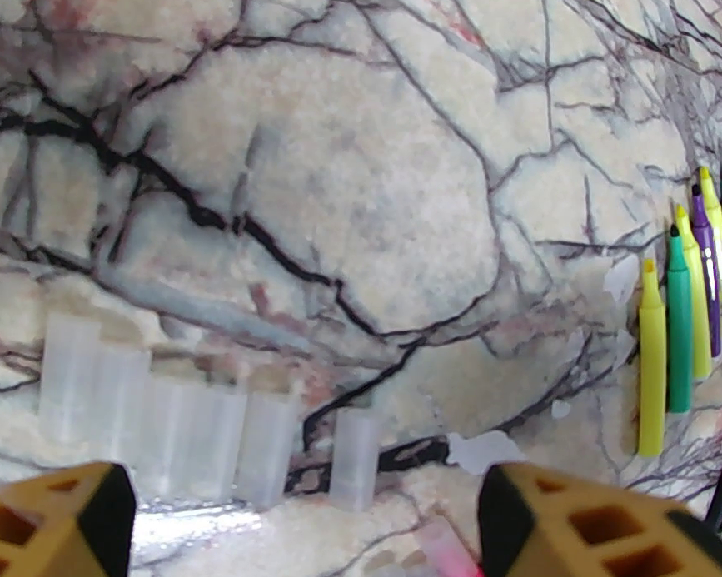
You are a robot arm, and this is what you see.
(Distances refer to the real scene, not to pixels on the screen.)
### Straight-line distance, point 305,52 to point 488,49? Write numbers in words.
three inches

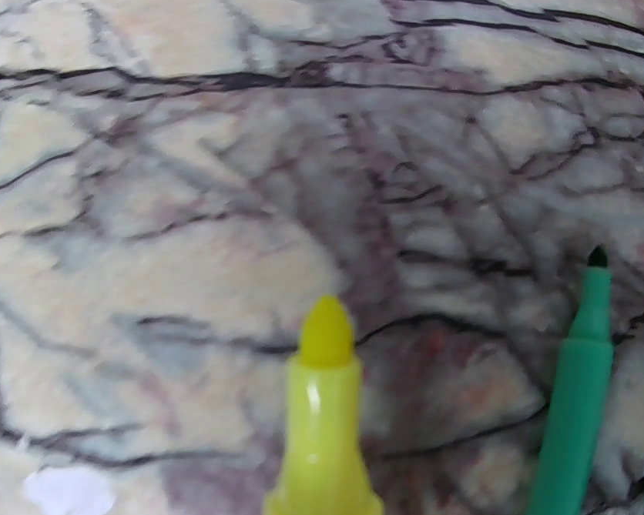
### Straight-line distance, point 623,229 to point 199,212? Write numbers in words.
five inches

